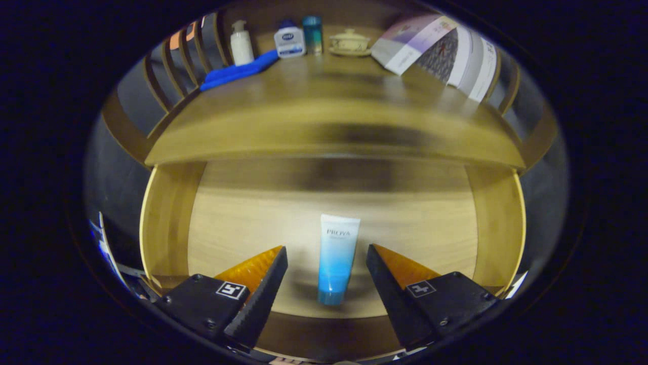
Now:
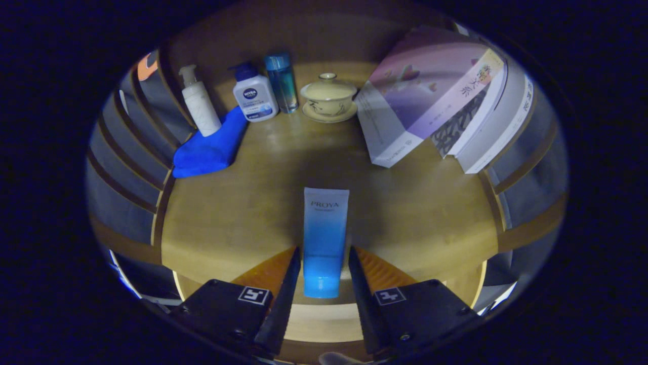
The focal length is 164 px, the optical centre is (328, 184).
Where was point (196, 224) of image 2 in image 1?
[213, 104]
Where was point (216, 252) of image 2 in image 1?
[225, 113]
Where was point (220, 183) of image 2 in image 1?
[250, 80]
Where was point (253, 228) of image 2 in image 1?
[276, 90]
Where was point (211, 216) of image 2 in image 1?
[234, 95]
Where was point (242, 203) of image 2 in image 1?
[269, 82]
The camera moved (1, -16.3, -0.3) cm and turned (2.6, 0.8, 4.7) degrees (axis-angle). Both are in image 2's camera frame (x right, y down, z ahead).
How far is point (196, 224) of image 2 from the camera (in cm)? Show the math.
In image 1: (213, 104)
Lens distortion: too large to triangulate
Depth ≈ 15.6 cm
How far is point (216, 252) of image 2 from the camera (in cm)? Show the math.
In image 1: (225, 113)
Lens distortion: too large to triangulate
Depth ≈ 13.8 cm
